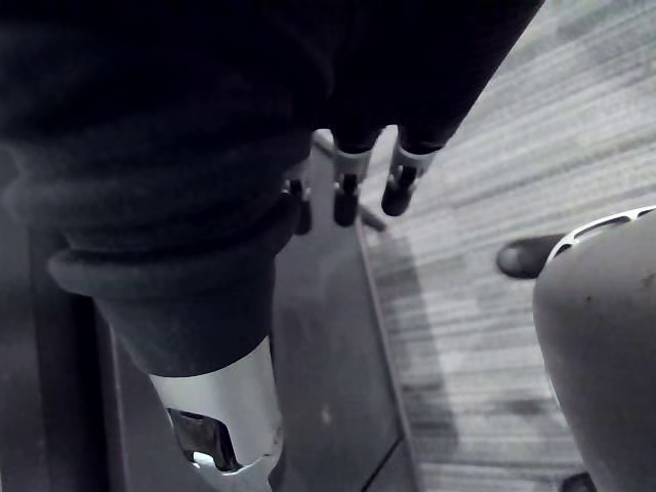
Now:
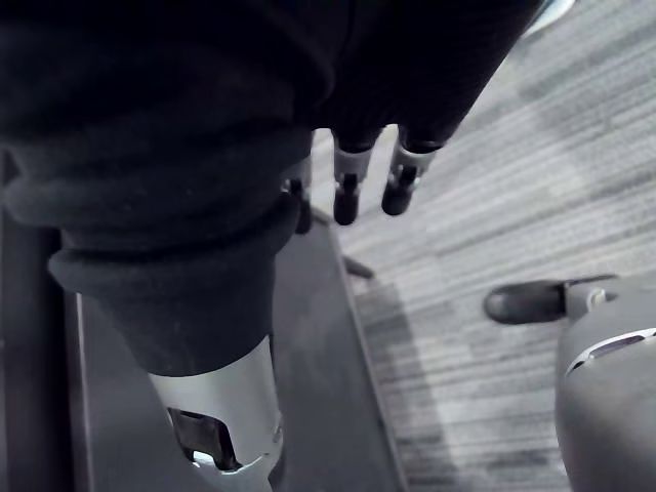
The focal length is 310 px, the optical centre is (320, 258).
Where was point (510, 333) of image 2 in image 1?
[520, 287]
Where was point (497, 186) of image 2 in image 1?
[523, 134]
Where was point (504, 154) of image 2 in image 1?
[534, 99]
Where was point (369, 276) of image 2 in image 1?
[381, 228]
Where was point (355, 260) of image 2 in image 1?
[368, 211]
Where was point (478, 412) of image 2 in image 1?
[480, 363]
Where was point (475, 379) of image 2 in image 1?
[480, 331]
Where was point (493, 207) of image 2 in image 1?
[516, 157]
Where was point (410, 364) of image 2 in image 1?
[416, 316]
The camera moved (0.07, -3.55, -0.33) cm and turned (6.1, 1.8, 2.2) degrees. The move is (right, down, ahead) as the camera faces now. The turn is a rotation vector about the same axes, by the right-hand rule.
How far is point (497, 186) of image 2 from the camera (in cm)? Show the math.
In image 1: (523, 134)
Lens distortion: small
Without the rotation = (523, 134) rotated by (-6.1, -1.8, -2.2) degrees = (498, 166)
Disparity in y = 166 - 186 = -20 px
Pixels from centre = 166 - 258 = -92 px
Depth = (focal length * move down - pixels from centre * move ahead) / disparity = (310 * (-3.55) - (-92) * (-0.33)) / (-20) = (-1100.5 - 30.36) / (-20) = -1130.86 / (-20) = 56.5 cm
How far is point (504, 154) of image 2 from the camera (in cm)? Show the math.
In image 1: (534, 99)
Lens distortion: small
Without the rotation = (534, 99) rotated by (-6.1, -1.8, -2.2) degrees = (505, 134)
Disparity in y = 134 - 154 = -20 px
Pixels from centre = 134 - 258 = -124 px
Depth = (focal length * move down - pixels from centre * move ahead) / disparity = (310 * (-3.55) - (-124) * (-0.33)) / (-20) = (-1100.5 - 40.92) / (-20) = -1141.42 / (-20) = 57.1 cm
